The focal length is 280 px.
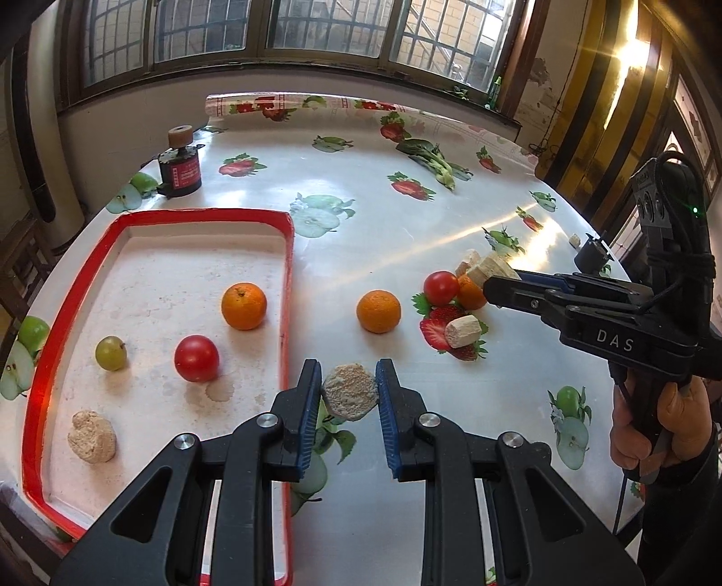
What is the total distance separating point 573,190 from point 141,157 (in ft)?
7.97

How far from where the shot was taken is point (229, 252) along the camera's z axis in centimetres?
25.4

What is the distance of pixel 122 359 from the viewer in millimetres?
153

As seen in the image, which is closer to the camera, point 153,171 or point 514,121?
point 153,171

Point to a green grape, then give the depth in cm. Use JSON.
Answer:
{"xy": [111, 353], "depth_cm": 14.5}

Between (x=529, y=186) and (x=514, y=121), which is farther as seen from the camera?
(x=514, y=121)

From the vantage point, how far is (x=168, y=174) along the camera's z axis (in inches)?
11.07

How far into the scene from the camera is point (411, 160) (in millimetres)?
498

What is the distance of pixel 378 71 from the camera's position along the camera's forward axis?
1.02 m

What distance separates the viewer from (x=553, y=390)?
0.21m

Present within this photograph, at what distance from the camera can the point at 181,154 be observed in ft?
0.92

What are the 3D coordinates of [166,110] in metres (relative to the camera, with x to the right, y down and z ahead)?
(-0.951, -0.977, 0.989)

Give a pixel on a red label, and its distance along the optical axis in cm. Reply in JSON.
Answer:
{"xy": [179, 171], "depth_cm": 28.5}

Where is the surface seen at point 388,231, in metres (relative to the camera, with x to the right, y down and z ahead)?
(0.049, -0.076, 0.321)

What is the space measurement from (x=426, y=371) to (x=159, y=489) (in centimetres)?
19.8

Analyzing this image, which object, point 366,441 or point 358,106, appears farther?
point 358,106

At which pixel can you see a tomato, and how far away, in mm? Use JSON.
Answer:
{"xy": [196, 359], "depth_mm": 156}

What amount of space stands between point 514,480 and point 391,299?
17.5 cm

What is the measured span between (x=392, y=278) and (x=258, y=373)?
15.5cm

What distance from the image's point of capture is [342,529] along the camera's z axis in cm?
12.6
